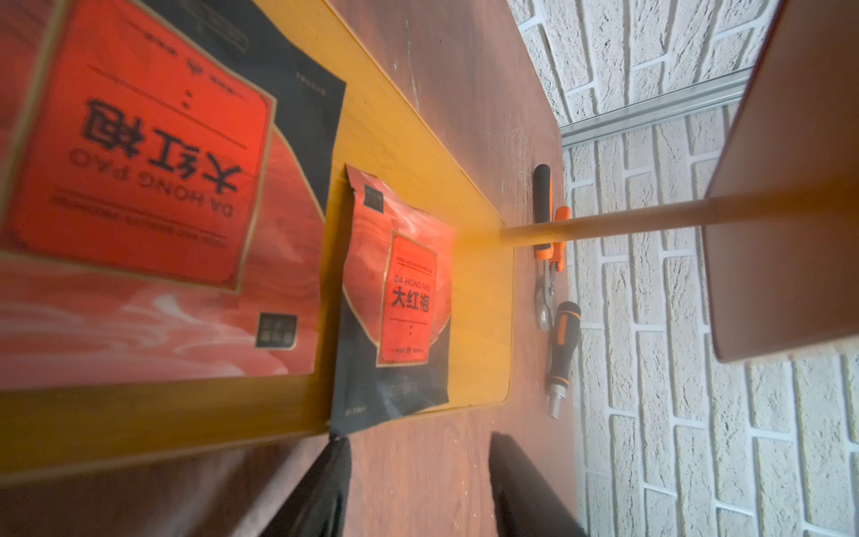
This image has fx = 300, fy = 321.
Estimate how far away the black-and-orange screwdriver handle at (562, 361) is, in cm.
37.0
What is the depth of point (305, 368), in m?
0.09
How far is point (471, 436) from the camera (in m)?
0.20
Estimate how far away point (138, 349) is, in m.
0.06
